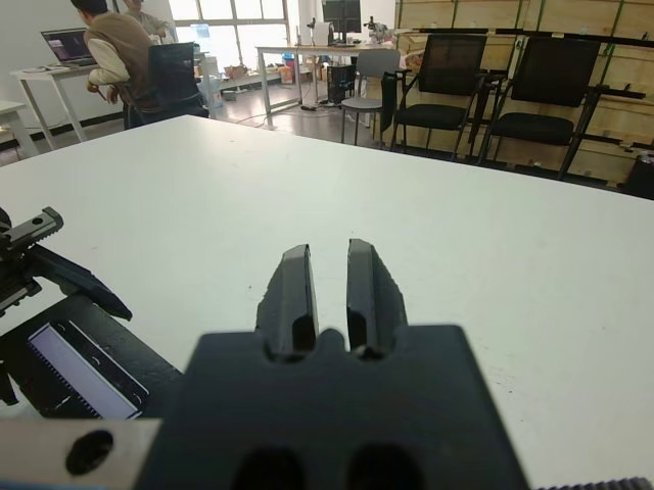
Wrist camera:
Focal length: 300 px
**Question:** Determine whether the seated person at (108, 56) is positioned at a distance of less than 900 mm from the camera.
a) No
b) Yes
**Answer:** a

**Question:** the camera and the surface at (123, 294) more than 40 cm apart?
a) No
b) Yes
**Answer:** a

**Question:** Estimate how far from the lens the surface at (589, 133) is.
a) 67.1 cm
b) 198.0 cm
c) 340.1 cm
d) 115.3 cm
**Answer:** b

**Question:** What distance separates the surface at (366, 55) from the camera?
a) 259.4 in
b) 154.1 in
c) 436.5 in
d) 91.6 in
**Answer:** d

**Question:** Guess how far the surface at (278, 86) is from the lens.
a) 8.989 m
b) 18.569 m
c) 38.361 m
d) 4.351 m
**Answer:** d

